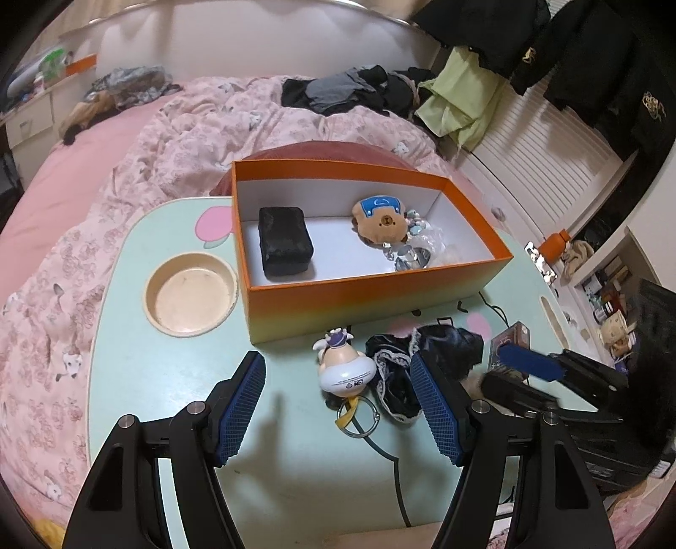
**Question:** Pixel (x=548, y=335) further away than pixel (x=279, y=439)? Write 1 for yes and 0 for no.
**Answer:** 1

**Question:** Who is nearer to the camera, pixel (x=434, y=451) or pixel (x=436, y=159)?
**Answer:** Pixel (x=434, y=451)

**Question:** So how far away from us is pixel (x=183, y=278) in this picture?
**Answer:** Approximately 19.4 centimeters

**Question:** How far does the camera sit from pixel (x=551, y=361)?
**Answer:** Approximately 13.9 centimeters

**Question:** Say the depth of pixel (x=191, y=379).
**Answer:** Approximately 14.2 centimeters

